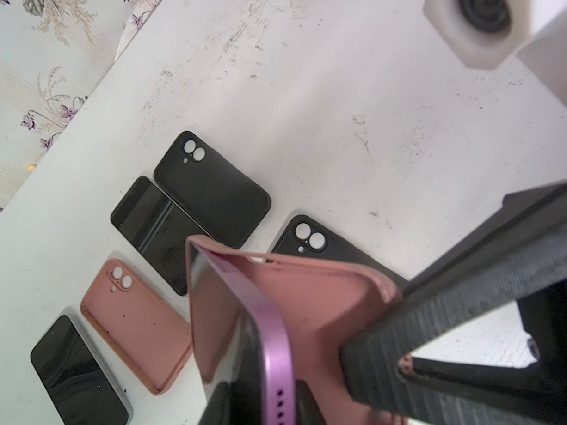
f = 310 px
In this picture, the salmon-pink phone case at (134, 320) is positioned, with respect to the pink case at (331, 297), to the left.
With the pink case at (331, 297) as reference, camera depth of the salmon-pink phone case at (134, 320): farther.
